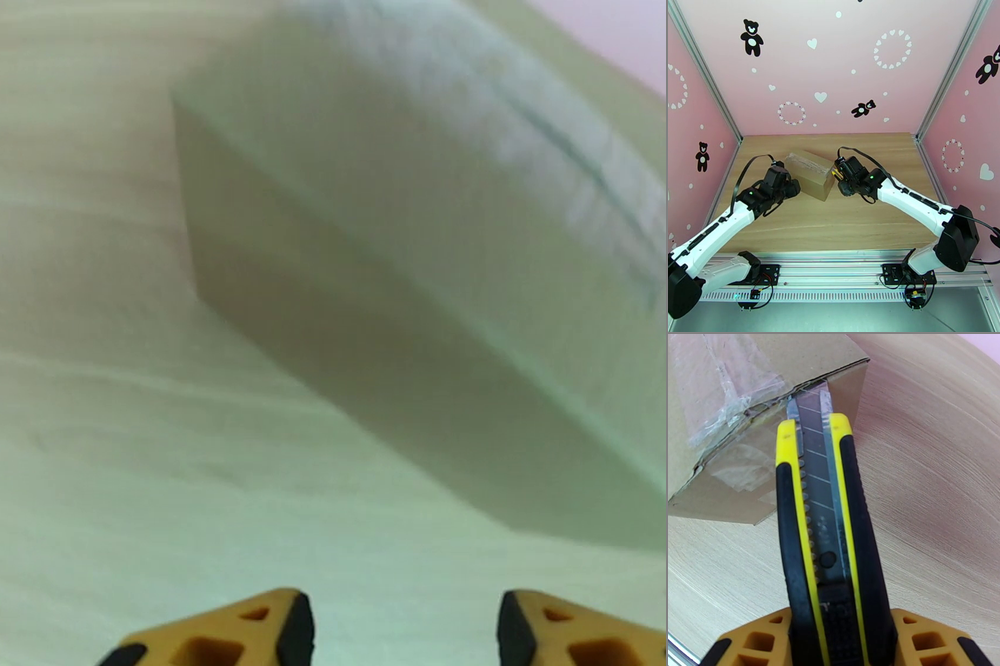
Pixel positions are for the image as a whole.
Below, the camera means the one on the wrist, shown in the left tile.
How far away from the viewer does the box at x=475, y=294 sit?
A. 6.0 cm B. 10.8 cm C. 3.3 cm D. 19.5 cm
B.
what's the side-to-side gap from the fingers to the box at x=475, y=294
1.4 cm right
